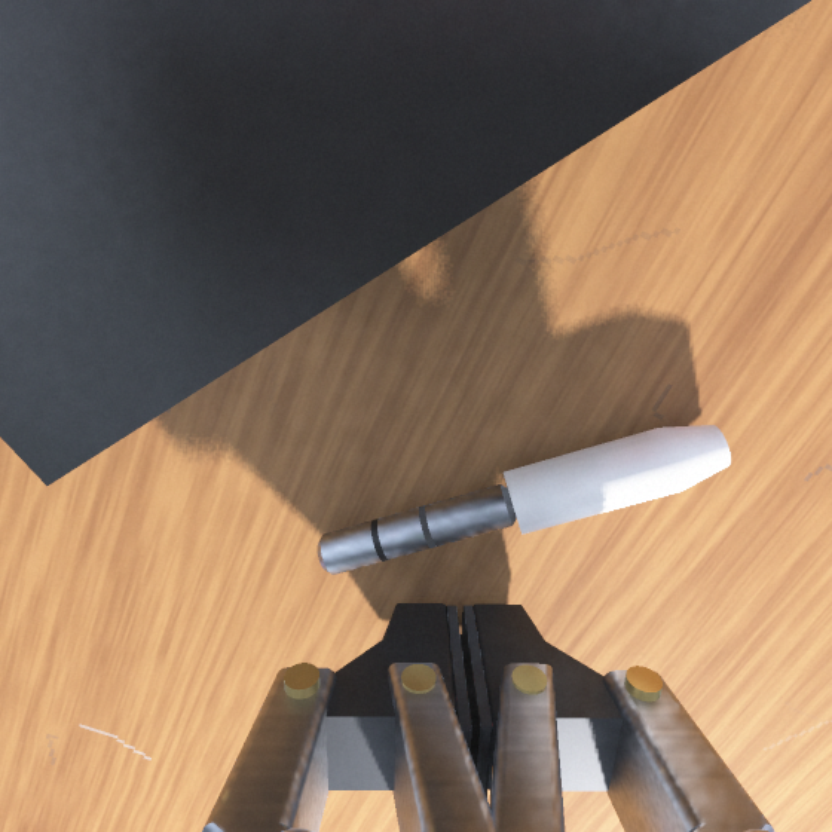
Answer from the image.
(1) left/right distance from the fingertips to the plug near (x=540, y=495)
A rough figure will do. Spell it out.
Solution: one centimetre to the right
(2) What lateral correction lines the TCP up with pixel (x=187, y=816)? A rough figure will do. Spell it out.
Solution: five centimetres to the left
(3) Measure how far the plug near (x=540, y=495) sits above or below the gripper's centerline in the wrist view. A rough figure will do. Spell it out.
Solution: three centimetres up
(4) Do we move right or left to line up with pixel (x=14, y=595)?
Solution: left
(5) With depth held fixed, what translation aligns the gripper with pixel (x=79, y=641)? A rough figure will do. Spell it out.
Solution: seven centimetres to the left, then zero centimetres down
